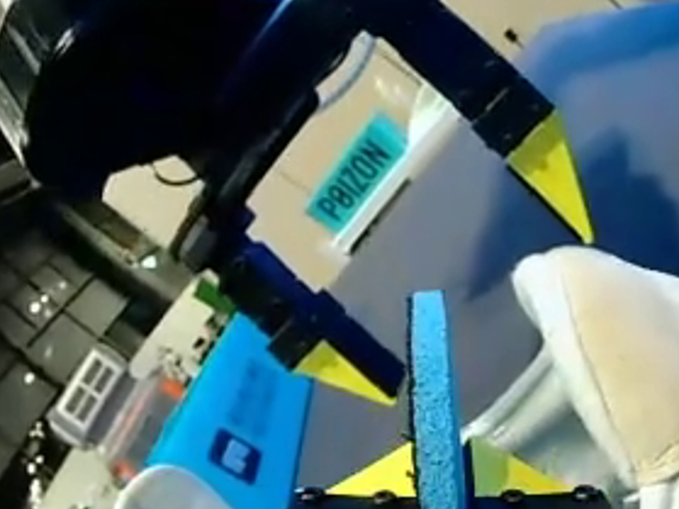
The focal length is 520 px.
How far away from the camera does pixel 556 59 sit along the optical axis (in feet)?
2.040

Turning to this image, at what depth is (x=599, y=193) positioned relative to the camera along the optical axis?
32.2 cm

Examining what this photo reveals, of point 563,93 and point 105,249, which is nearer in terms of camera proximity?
point 563,93

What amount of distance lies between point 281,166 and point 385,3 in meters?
2.376

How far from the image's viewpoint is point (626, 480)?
0.065 m

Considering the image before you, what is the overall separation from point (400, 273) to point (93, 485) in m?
8.552

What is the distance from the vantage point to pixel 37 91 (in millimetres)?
93

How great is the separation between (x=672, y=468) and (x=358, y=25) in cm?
13.1

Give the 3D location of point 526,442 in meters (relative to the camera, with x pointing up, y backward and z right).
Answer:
(-0.053, -0.131, 0.051)

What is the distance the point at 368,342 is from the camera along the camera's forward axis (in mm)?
186

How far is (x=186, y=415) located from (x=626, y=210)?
18.23 inches

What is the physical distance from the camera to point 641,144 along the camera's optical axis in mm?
303

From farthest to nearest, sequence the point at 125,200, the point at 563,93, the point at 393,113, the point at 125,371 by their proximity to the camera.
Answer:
the point at 125,371, the point at 125,200, the point at 393,113, the point at 563,93

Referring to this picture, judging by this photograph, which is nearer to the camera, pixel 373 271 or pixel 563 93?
pixel 563 93

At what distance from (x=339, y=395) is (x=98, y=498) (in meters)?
8.545

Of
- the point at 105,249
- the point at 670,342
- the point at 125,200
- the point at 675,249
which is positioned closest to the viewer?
the point at 670,342

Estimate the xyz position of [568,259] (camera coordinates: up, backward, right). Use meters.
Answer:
(-0.001, -0.086, 0.041)

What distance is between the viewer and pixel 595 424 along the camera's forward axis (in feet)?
0.224

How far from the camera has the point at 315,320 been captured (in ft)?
0.586

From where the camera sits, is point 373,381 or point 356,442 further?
point 356,442

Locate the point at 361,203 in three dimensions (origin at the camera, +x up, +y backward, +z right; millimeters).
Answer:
(179, -1806, 75)

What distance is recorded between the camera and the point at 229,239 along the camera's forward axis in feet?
0.608

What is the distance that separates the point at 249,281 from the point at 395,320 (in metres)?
0.390
